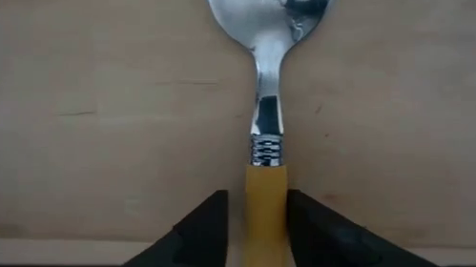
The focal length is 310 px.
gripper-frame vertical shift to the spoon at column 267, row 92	4 cm up
